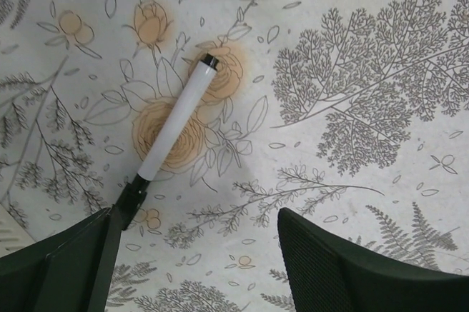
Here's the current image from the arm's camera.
Input: the depth at the cloth near [344, 129]?
Output: It's roughly 0.167 metres from the lens.
Input: Estimate the distance between the camera and the marker near [132, 197].
Output: Roughly 0.166 metres.
Input: Determine whether the marker near [132, 197] is positioned to the right of the gripper in the frame. Write 1 for yes and 0 for no.
Output: 0
